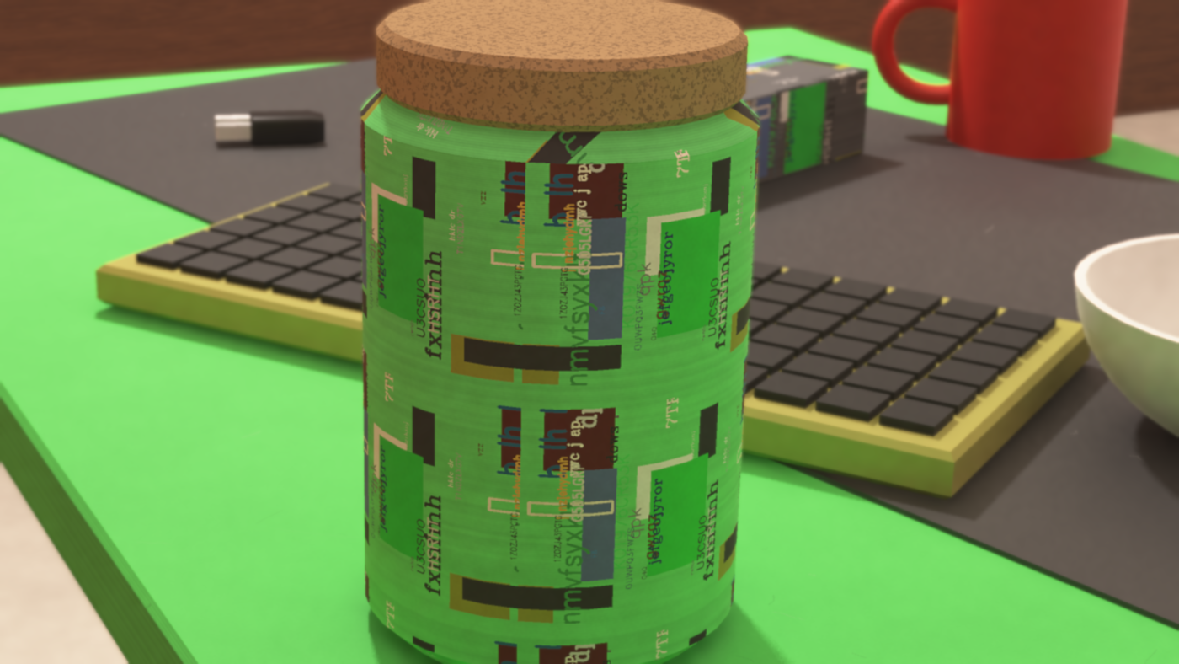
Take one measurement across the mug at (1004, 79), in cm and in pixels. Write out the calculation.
Actual size ≈ 10.5 cm
Edge pixels: (882, 79), (1117, 79)
Size in the image = 1117 - 882 = 235 px
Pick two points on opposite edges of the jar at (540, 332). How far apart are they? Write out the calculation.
Actual size ≈ 8.5 cm
Edge pixels: (362, 332), (748, 332)
Size in the image = 748 - 362 = 386 px
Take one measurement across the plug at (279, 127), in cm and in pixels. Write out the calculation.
Actual size ≈ 4.7 cm
Edge pixels: (216, 129), (324, 126)
Size in the image = √((324 - 216)² + (129 - 126)²) = 108 px
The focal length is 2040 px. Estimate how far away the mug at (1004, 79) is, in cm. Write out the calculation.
Distance = focal length × actual size / size in the image = 2040 × 10.5 / 235 = 91.1 cm
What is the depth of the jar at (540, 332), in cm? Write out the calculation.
Distance = focal length × actual size / size in the image = 2040 × 8.5 / 386 = 44.9 cm
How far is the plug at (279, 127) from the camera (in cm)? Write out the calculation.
Distance = focal length × actual size / size in the image = 2040 × 4.7 / 108 = 88.8 cm
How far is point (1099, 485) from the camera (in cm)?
56.2
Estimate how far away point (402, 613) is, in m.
0.456
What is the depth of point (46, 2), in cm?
299.4
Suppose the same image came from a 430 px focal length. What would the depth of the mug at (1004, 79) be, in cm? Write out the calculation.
Distance = focal length × actual size / size in the image = 430 × 10.5 / 235 = 19.2 cm
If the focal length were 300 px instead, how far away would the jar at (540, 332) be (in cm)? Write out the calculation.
Distance = focal length × actual size / size in the image = 300 × 8.5 / 386 = 6.6 cm
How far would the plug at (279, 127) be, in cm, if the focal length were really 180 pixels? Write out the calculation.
Distance = focal length × actual size / size in the image = 180 × 4.7 / 108 = 7.8 cm
